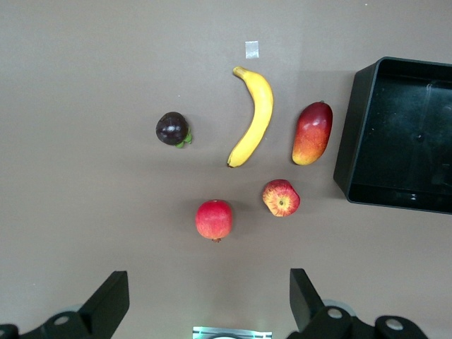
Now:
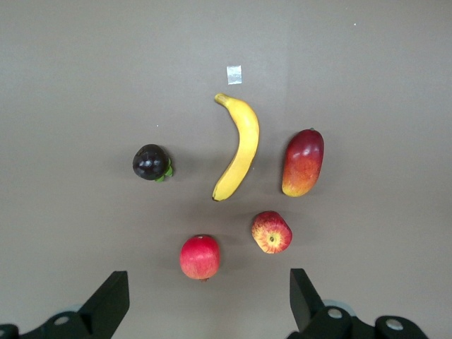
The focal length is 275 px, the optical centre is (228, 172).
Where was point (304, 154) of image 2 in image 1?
[313, 124]
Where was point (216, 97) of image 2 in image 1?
[234, 69]
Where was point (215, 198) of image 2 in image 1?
[230, 164]
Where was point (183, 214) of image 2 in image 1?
[200, 179]
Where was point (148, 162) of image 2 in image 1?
[171, 127]
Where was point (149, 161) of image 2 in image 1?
[171, 126]
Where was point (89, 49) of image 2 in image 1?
[119, 22]
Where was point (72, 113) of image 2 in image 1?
[102, 82]
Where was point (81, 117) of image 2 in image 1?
[110, 86]
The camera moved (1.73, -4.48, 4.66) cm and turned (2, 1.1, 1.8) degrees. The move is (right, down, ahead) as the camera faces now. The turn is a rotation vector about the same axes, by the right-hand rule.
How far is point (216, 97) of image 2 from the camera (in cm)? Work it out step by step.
Same point in image 1: (234, 69)
Lens distortion: small
Corrected for the turn = (234, 69) rotated by (-2, -1.1, -1.8) degrees = (226, 80)
Shift in y = 80 − 97 = -17 px
Pixels from centre = 80 − 172 = -92 px
Depth = (focal length × move down − pixels from centre × move ahead) ÷ shift = (275 × (-4.48) − (-92) × 4.66) ÷ (-17) = (-1232 − (-428.72)) ÷ (-17) = -803.28 ÷ (-17) = 47.3 cm
